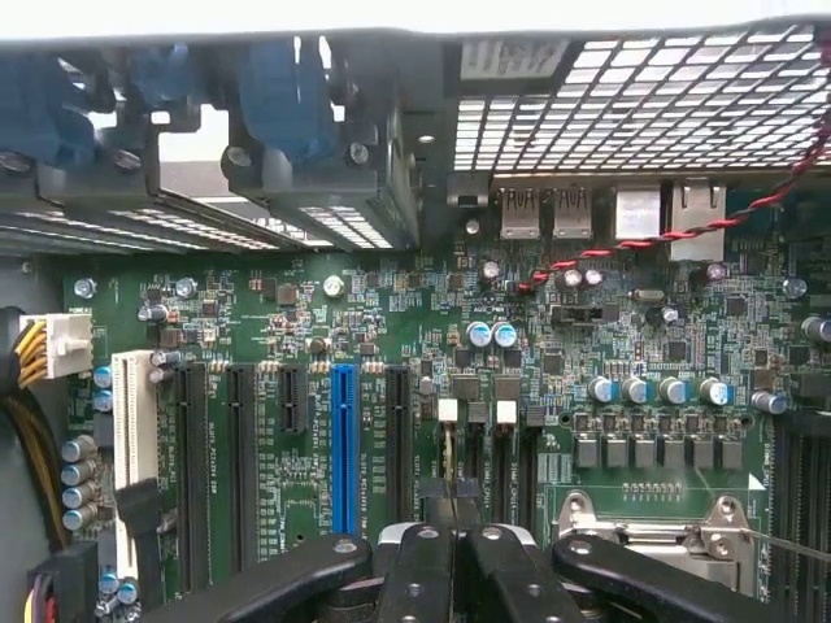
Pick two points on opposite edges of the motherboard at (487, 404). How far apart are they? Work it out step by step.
Actual size ≈ 27.3 cm
Edge pixels: (70, 403), (784, 405)
Size in the image = sqrt((784 - 70)^2 + (405 - 403)^2) = 714 px
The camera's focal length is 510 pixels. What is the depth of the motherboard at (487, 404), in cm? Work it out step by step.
Distance = focal length * actual size / size in the image = 510 * 27.3 / 714 = 19.5 cm
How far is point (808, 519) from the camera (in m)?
0.187
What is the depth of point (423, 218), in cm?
17.7
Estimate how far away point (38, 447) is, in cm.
19.2
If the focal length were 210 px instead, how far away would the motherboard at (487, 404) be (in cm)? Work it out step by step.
Distance = focal length * actual size / size in the image = 210 * 27.3 / 714 = 8.0 cm
